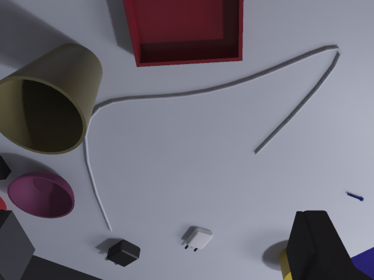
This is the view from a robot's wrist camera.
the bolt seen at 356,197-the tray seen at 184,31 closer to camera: The tray
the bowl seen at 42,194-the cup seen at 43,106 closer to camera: The cup
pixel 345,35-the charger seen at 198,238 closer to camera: Pixel 345,35
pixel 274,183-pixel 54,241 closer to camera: Pixel 274,183
